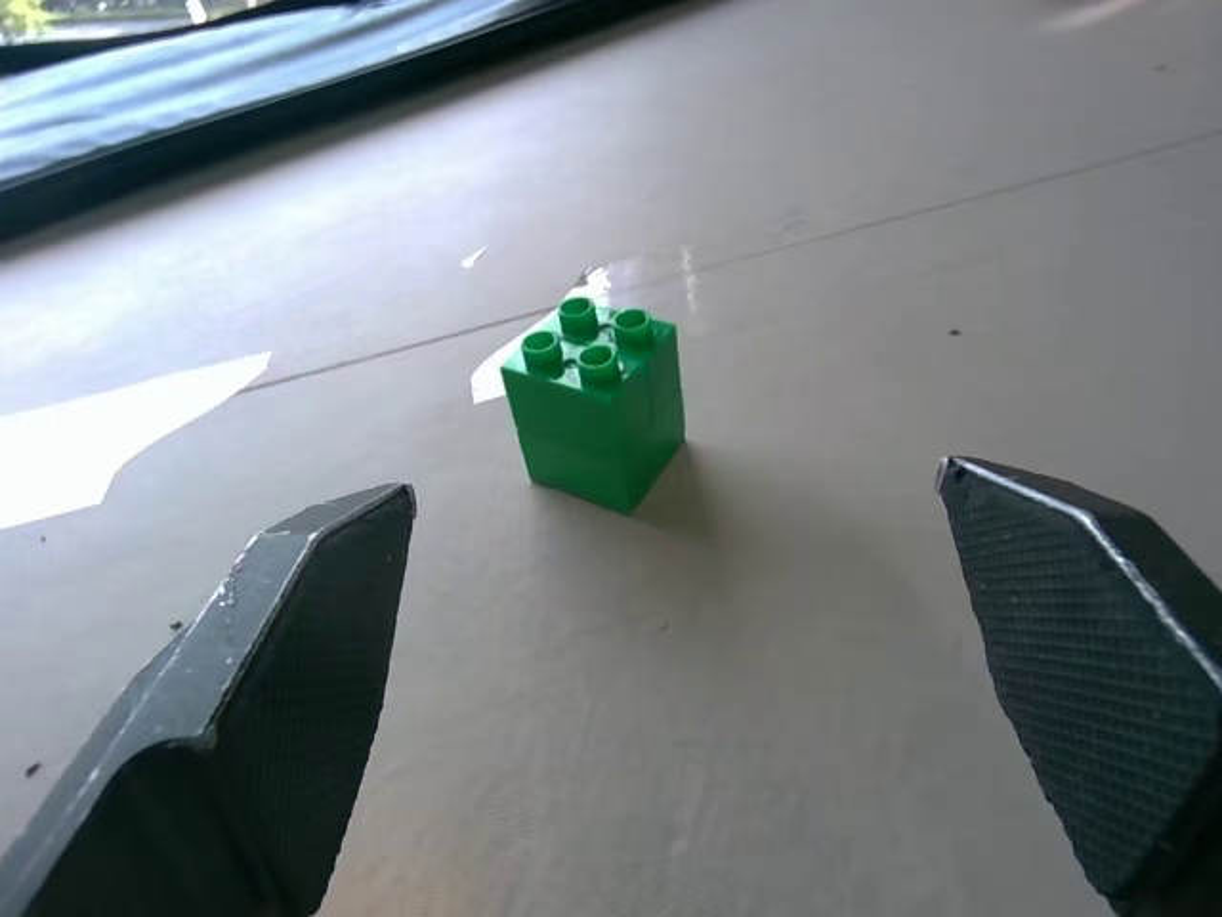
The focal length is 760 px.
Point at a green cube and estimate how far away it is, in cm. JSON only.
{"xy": [592, 377], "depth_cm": 16.6}
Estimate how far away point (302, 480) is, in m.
0.210
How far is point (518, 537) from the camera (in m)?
0.182
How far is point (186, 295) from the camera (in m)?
0.305
